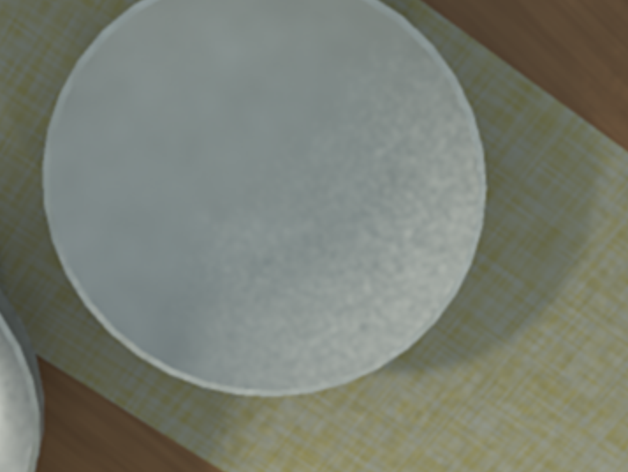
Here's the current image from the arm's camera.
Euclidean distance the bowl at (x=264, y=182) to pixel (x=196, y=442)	142 millimeters
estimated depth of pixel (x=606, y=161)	397 millimeters
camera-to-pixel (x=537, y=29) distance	380 millimeters
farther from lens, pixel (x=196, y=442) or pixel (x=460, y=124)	Pixel (x=196, y=442)
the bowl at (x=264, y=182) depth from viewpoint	399 millimeters
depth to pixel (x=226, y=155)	396 millimeters
